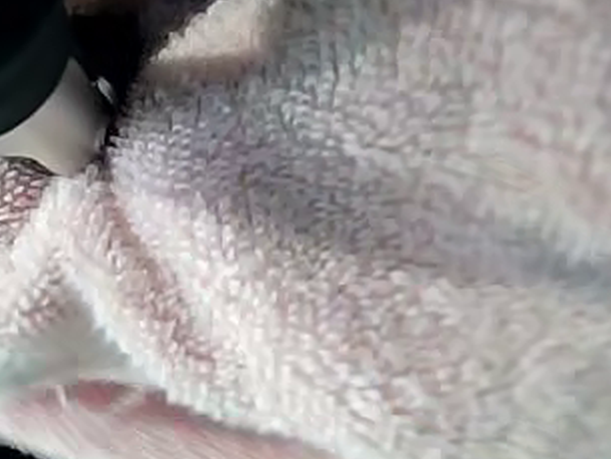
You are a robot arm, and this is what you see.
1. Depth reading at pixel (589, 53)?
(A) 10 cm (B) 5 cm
A
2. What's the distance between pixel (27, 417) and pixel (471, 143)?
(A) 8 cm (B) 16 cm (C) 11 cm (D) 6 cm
C
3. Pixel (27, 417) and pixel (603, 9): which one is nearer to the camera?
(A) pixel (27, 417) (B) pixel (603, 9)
B
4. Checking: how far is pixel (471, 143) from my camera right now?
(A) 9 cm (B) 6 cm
A
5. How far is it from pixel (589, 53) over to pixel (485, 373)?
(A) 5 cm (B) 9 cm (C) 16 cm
A
